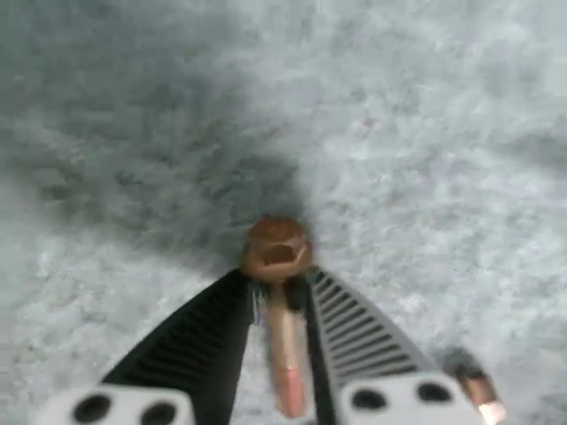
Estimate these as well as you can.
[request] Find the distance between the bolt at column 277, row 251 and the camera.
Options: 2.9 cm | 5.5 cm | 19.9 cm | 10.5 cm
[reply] 10.5 cm
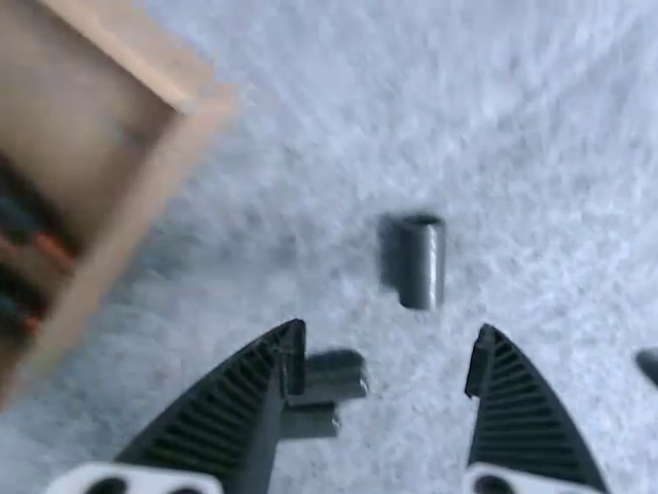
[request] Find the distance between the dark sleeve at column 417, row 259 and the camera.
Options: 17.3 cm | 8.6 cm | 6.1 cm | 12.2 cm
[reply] 17.3 cm
